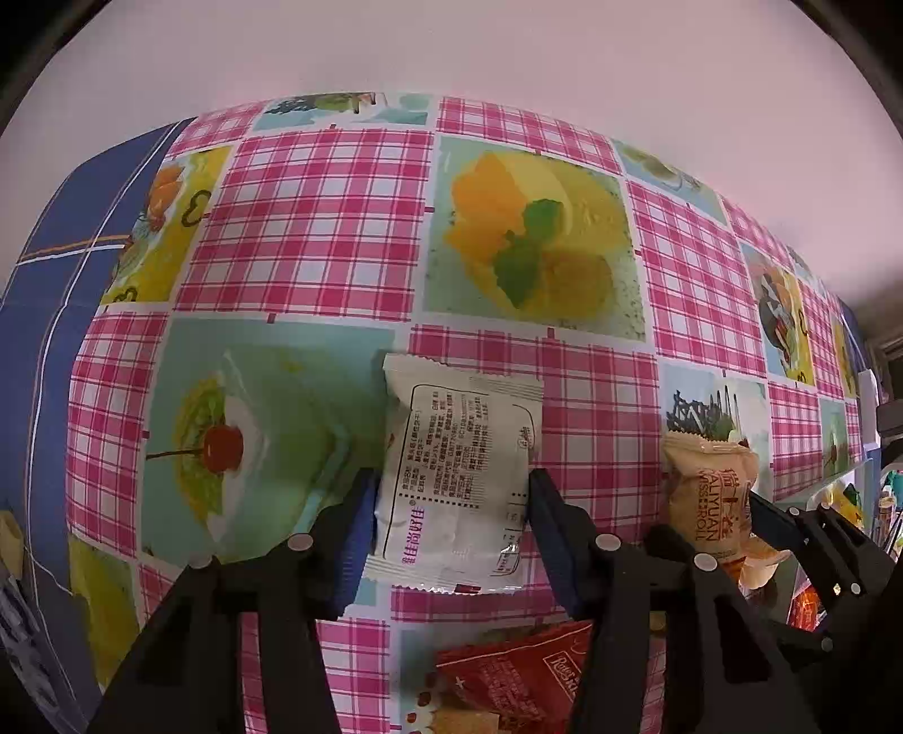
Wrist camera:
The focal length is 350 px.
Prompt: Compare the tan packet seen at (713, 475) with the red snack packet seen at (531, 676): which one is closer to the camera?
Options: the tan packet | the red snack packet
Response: the red snack packet

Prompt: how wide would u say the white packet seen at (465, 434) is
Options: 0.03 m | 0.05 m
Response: 0.05 m

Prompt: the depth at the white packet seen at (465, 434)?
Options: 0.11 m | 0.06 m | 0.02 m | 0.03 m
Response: 0.11 m

